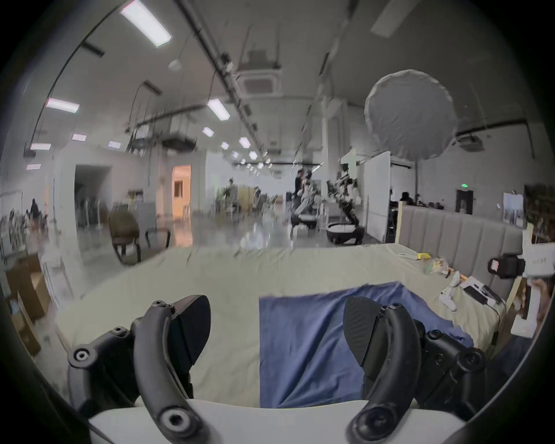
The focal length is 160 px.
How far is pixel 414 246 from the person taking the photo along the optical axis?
3.305 feet

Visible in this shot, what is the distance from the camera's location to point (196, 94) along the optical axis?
4700 mm

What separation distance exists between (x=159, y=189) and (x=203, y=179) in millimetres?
2240

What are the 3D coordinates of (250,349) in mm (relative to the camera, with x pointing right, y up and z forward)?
(-73, -339, 352)

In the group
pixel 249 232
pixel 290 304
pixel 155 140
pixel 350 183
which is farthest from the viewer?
pixel 155 140

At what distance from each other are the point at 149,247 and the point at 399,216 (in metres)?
2.438

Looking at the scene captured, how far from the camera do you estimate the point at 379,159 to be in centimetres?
277.7

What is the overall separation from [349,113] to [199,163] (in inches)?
281.65

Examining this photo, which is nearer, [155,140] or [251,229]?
[251,229]

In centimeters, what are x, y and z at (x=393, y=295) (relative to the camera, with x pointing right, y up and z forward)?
(47.4, -29.7, 52.1)

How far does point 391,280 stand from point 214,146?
28.003 feet

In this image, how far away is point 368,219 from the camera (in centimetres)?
346.0

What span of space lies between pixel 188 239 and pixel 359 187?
4472 mm

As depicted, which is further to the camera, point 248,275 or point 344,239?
point 344,239

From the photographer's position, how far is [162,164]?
20.830ft

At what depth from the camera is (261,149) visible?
7827 millimetres

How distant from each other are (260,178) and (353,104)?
5.740 m

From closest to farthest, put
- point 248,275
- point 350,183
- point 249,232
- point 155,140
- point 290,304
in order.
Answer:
point 290,304 < point 248,275 < point 350,183 < point 249,232 < point 155,140

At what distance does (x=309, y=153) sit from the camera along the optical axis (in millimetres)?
7634

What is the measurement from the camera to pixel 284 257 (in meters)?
1.060

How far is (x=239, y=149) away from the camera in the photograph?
7530 millimetres

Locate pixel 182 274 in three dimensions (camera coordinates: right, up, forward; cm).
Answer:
(-50.6, -27.3, 75.5)

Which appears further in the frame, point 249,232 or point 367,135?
point 367,135
